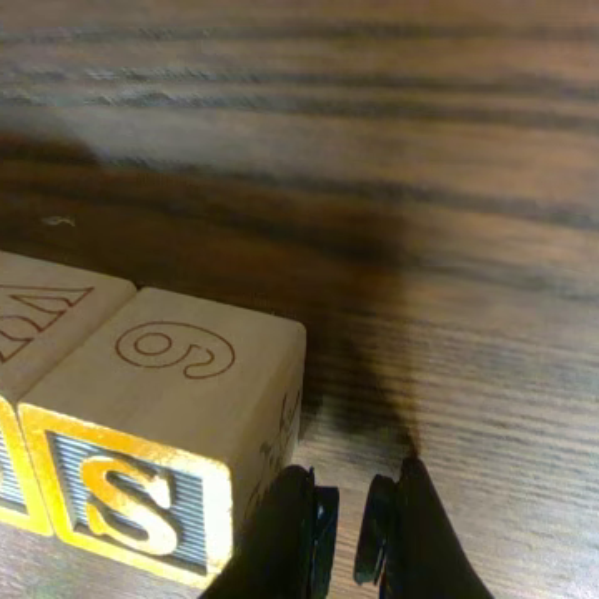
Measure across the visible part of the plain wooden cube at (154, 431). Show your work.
True span ≈ 4.1 cm
Opposite edges: (111, 556), (201, 300)
Span in the image = √((201 - 111)² + (556 - 300)²) = 271 px
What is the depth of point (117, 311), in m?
0.09
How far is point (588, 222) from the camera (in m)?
0.07
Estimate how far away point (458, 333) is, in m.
0.08
